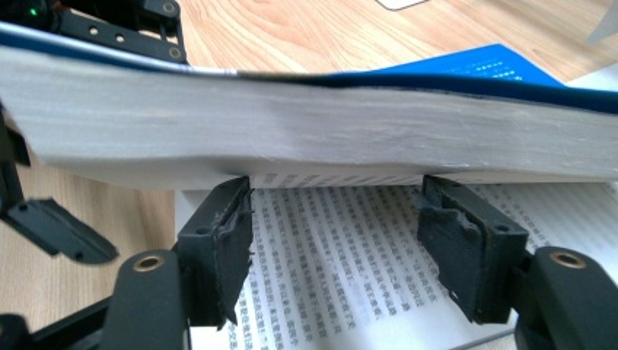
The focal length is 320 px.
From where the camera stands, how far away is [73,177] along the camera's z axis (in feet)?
0.71

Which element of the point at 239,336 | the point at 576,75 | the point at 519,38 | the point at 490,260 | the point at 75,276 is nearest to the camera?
the point at 490,260

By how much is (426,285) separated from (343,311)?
0.05 m

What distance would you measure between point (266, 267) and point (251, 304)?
0.066 feet

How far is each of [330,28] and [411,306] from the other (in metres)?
0.26

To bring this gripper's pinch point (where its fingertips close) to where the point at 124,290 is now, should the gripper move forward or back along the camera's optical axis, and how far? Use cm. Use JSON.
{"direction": "back", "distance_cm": 5.5}

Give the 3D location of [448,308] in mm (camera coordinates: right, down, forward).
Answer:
(70, 67, 157)

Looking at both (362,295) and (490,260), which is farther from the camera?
(362,295)

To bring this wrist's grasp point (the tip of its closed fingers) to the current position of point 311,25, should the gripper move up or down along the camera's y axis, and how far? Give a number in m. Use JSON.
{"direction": "up", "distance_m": 0.152}

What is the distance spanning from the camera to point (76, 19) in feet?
0.44

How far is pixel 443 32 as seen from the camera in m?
0.29

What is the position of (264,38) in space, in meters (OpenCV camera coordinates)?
(-0.042, -0.130, 0.303)

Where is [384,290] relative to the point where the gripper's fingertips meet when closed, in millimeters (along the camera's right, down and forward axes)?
(30, 53, 51)

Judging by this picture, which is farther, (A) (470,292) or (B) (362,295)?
(B) (362,295)

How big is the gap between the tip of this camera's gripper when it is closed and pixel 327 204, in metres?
0.08

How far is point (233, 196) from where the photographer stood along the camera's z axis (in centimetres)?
8.6

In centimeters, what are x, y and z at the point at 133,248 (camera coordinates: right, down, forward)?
(-10.2, 4.3, 18.3)

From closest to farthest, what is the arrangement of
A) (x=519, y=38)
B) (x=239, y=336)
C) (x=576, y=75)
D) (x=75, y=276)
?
(x=239, y=336)
(x=75, y=276)
(x=576, y=75)
(x=519, y=38)

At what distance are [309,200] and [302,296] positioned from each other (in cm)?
5.7

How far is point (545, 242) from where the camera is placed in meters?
0.17

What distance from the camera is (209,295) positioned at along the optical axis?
2.74 inches

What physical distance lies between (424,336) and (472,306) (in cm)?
9.3

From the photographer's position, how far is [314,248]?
0.586ft

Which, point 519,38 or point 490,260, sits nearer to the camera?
point 490,260

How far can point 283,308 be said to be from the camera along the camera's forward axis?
16.1cm

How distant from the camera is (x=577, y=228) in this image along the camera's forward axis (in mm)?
176

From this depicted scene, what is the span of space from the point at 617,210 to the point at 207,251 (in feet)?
0.75
